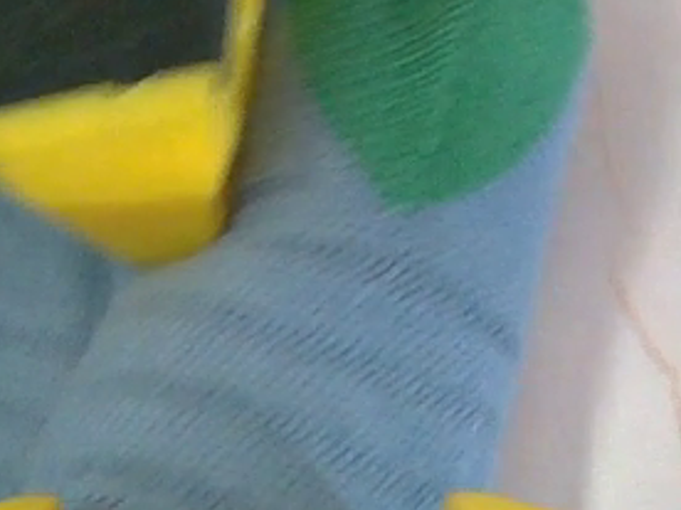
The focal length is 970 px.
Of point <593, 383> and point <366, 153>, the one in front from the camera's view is point <366, 153>.
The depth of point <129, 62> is 10.3 centimetres.
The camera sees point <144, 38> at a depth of 10.1 centimetres.
